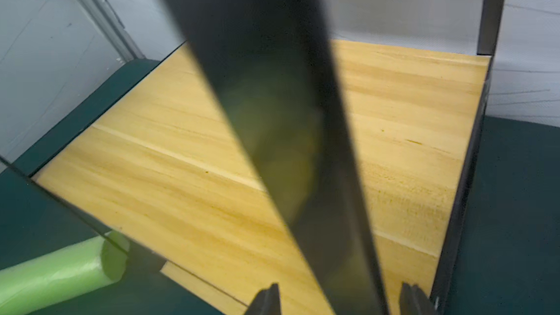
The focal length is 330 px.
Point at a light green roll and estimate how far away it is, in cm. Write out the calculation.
Position in the image: (81, 268)
Edge pixels: (41, 257), (57, 303)
Size in the image = √((57 - 41)² + (303 - 257)²) = 49 px
Actual size ≈ 5.1 cm
Depth = focal length · actual size / size in the image = 330 · 5.1 / 49 = 34.3 cm
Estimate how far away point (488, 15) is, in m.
0.23
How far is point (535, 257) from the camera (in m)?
0.31
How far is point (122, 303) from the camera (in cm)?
36.0
